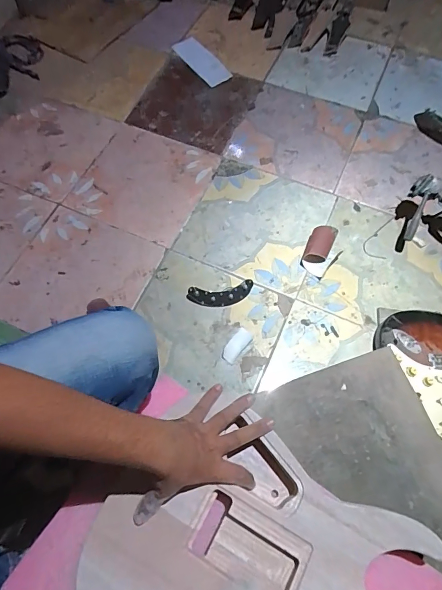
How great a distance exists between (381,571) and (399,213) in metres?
0.976

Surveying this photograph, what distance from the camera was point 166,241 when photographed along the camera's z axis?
112.5 cm

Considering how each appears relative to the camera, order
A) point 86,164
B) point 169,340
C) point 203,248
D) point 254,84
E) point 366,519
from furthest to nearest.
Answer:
point 254,84 → point 86,164 → point 203,248 → point 169,340 → point 366,519

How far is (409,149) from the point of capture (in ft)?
4.036

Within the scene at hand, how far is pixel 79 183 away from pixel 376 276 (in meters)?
0.981

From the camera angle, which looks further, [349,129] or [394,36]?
[394,36]

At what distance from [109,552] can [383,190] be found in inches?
46.20

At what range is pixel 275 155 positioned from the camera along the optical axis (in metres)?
1.242

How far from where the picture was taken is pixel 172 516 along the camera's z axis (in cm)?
45.2

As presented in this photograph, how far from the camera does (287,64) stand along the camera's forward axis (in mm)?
1390

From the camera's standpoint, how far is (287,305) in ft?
3.409

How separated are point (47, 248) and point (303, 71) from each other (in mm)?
1118

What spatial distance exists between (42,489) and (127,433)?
405mm

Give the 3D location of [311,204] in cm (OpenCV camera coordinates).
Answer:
(28.8, -28.8, 117.1)

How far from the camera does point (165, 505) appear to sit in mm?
455

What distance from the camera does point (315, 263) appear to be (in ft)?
3.536

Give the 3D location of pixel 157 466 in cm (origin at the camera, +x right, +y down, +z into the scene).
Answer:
(-6.4, 17.2, 37.1)

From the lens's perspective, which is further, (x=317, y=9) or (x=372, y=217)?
(x=317, y=9)

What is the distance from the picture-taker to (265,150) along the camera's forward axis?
4.079 feet

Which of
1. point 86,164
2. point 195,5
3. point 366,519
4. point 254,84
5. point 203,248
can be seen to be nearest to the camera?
point 366,519

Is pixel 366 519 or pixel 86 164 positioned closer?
pixel 366 519

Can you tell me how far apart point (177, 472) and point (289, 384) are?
227 millimetres

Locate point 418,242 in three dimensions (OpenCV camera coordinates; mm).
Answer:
(586, -156, 1096)
